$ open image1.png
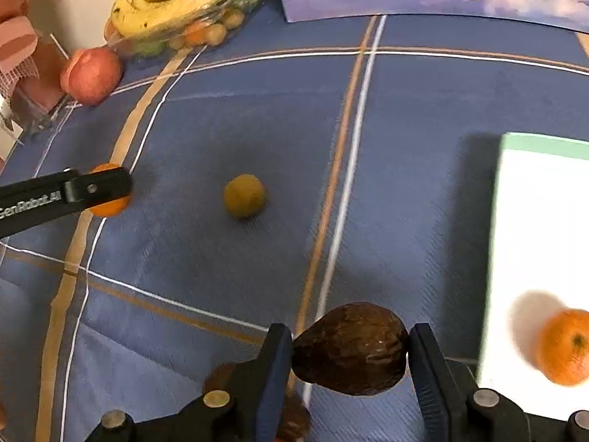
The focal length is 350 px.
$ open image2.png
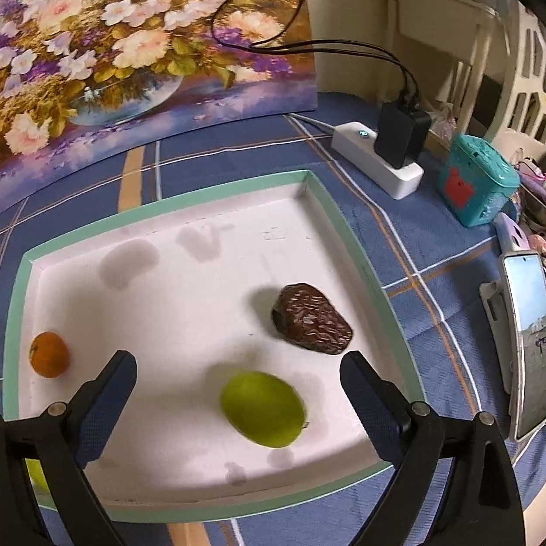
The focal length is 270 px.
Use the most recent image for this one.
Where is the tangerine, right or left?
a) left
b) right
a
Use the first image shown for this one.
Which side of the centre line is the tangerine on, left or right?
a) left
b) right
b
